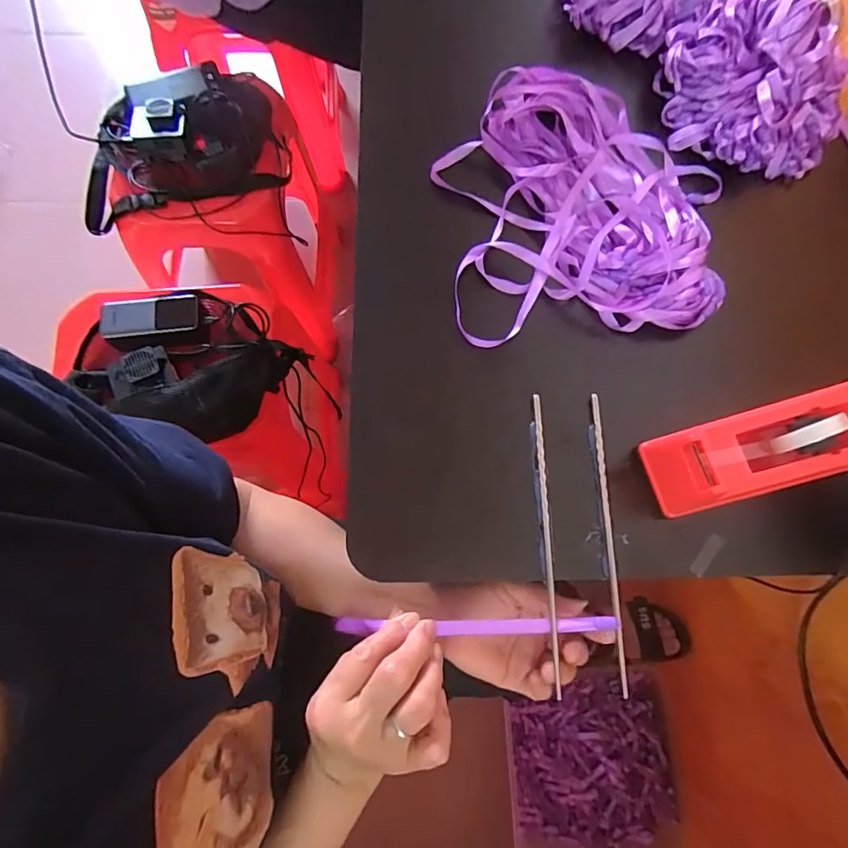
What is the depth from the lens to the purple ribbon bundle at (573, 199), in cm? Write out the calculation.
Edges: (429, 177), (720, 179)
Actual span across the view ≈ 27.0 cm
Span in the image = sqrt((720 - 429)^2 + (179 - 177)^2) = 291 px
Focal length ≈ 490 px
Distance from the camera = focal length * actual span / span in the image = 490 * 27.0 / 291 = 45.5 cm
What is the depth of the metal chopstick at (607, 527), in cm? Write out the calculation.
Edges: (592, 393), (626, 699)
Actual span across the view ≈ 23.8 cm
Span in the image = sqrt((626 - 592)^2 + (699 - 393)^2) = 308 px
Distance from the camera = focal length * actual span / span in the image = 490 * 23.8 / 308 = 37.9 cm
